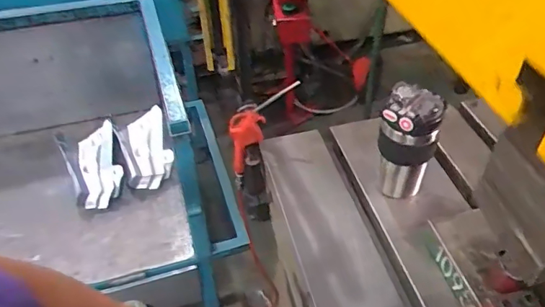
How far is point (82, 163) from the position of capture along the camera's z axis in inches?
46.44

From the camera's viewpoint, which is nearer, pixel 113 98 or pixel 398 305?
pixel 398 305

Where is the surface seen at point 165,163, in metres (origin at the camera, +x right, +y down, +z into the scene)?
(-0.277, 0.025, 1.203)

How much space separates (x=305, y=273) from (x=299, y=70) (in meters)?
1.731

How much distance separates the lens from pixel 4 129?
4.423ft

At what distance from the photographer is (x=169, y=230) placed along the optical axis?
1.158 metres

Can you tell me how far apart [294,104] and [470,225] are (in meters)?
1.485

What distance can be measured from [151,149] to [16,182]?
397 mm

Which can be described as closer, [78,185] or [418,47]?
[78,185]

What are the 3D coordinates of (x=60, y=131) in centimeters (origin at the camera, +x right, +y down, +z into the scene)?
(-62.1, -6.5, 136.6)

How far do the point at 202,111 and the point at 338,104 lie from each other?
1055mm

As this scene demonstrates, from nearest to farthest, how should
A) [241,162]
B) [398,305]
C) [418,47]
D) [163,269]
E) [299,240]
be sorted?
[398,305], [299,240], [241,162], [163,269], [418,47]

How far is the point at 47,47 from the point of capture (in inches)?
50.17

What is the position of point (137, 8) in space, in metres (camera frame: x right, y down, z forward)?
(-0.335, -0.360, 1.154)

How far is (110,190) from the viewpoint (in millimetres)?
1151

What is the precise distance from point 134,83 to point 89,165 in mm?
274

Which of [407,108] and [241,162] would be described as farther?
[241,162]

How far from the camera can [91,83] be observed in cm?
132.4

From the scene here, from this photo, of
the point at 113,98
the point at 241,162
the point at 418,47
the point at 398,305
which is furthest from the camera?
the point at 418,47

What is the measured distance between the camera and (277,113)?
2.125m

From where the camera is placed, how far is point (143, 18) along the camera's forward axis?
3.697 feet

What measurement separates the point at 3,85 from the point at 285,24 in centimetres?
93.3

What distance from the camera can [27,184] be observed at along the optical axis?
1265 millimetres
